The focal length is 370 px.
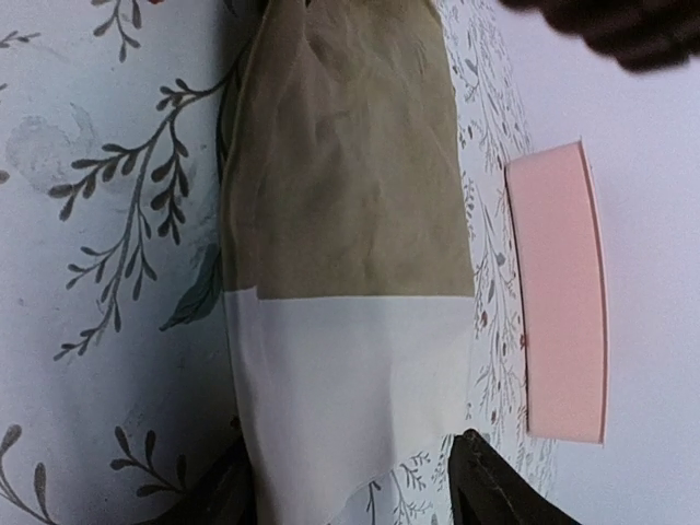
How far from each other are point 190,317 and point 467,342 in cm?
15.9

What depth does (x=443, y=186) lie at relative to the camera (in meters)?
0.194

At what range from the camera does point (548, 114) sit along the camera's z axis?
0.490 meters

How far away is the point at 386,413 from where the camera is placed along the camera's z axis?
14.2 cm

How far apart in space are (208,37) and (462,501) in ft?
0.508

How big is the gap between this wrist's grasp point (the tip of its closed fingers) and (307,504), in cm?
3.3

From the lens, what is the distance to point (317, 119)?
0.403 ft

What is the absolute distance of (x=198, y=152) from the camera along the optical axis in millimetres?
94

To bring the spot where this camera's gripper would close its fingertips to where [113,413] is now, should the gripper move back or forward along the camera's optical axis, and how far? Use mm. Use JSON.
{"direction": "back", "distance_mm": 25}

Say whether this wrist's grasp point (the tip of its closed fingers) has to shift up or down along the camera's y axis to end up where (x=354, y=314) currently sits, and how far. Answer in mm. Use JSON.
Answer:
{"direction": "up", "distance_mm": 33}

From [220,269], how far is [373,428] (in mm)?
85

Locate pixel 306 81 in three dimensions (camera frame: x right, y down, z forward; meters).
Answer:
(-0.016, -0.061, 0.117)

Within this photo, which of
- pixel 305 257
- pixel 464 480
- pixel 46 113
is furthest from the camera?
pixel 305 257

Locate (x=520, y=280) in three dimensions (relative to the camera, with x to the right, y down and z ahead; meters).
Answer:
(0.161, 0.020, 0.332)

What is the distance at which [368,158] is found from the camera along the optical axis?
0.477 feet

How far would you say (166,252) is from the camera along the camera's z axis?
0.279 ft

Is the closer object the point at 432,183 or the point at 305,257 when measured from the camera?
the point at 305,257

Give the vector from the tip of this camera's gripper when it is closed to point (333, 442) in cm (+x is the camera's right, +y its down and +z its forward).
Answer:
(-0.8, 1.0, 2.4)

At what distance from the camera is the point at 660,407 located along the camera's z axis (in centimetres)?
39.8

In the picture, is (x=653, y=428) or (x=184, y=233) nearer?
(x=184, y=233)

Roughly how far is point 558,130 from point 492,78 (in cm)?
18.5

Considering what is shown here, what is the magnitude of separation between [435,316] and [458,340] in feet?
0.095

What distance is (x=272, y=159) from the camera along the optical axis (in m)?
0.107

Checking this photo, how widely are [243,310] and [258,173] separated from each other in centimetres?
3.9

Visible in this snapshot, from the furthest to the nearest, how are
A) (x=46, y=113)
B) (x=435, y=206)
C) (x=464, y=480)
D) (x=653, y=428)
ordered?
(x=653, y=428) > (x=435, y=206) > (x=464, y=480) > (x=46, y=113)

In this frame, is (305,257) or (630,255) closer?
(305,257)

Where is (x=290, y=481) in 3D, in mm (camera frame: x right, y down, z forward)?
(-18, 66, 96)
